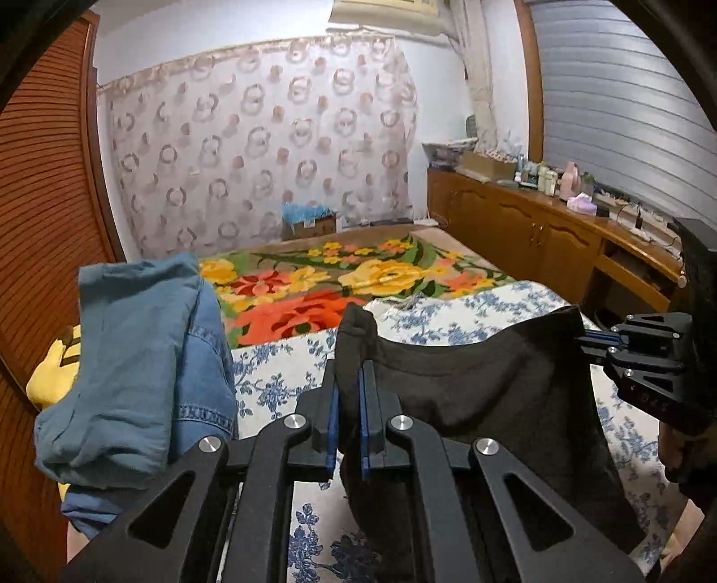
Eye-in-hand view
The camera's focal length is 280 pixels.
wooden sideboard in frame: Yes.
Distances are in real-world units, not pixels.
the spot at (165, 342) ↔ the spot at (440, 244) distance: 122.8 centimetres.
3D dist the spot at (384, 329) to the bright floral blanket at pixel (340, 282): 61.4 centimetres.
